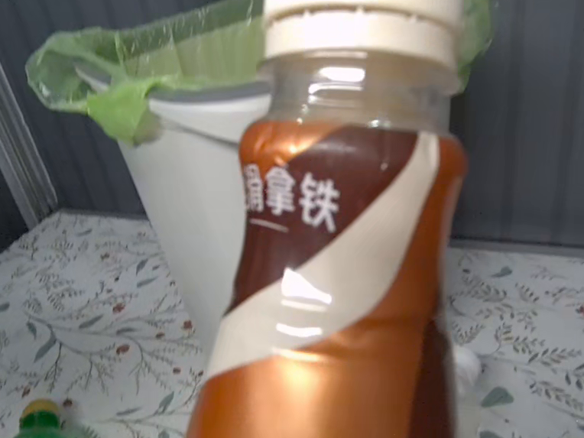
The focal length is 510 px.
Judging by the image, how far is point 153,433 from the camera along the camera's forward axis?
478 mm

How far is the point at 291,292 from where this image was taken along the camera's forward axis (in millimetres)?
74

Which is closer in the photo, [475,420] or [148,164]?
[148,164]

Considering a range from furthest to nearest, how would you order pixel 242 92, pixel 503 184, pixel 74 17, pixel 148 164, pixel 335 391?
1. pixel 74 17
2. pixel 503 184
3. pixel 148 164
4. pixel 242 92
5. pixel 335 391

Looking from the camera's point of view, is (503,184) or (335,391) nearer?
(335,391)

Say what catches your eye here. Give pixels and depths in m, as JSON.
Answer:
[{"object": "brown bottle", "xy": [334, 325], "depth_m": 0.071}, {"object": "bin", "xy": [175, 197], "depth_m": 0.337}]

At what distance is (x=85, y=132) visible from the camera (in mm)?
830

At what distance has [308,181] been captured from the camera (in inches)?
2.87

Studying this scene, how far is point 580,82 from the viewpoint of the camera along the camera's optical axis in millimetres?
521

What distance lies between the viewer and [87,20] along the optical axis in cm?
71.6

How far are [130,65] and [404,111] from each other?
407 millimetres

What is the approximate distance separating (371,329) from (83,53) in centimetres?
34.7

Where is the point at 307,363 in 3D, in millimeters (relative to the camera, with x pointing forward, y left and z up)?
(71, -2, -19)

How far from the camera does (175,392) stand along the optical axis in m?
0.51

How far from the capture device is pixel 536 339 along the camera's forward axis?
0.49 meters

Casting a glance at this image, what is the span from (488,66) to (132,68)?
364 millimetres

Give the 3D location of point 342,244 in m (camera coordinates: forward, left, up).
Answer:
(0.072, -0.007, -0.003)

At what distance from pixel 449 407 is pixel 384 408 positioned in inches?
0.52
